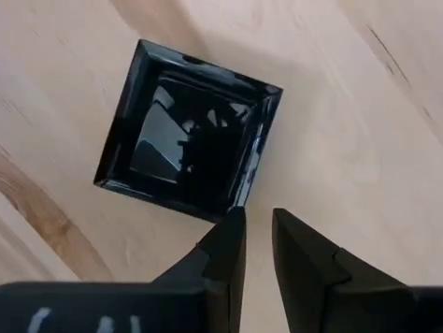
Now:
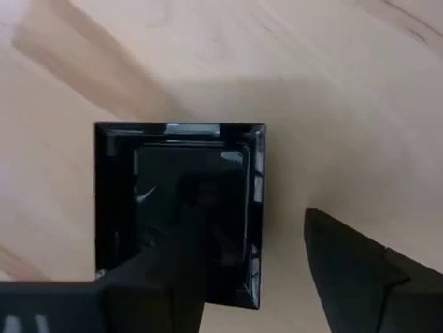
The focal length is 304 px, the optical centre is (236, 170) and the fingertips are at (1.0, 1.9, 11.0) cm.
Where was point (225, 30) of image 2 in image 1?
[264, 11]
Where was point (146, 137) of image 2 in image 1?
[174, 69]
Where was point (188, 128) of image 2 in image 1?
[216, 73]
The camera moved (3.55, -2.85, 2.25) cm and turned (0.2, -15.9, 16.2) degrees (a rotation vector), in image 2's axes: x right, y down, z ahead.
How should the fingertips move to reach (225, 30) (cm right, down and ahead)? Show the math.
Match in image 1: (264, 11)
Lens distortion: small
Without the rotation = (264, 11) rotated by (-0.2, 15.9, -16.2) degrees = (303, -8)
Parallax in x = 303 - 225 = 78 px
Pixels from centre = 303 - 236 = 67 px
Depth = (focal length * move right - pixels from centre * move ahead) / parallax = (304 * 3.55 - 67 * 2.25) / 78 = (1079.2 - 150.75) / 78 = 928.45 / 78 = 11.9 cm
Right of the camera = (x - centre x) * depth / focal length = (225 - 236) * 11.9 / 304 = -0.4 cm
Down from the camera = (y - centre y) * depth / focal length = (30 - 170) * 11.9 / 304 = -5.5 cm
Offset = (right, down, depth) - fingertips = (-0.4, -5.5, 11.9) - (1.0, 1.9, 11.0) = (-1.4, -7.4, 0.9) cm
Would the fingertips close on that exact spot? no
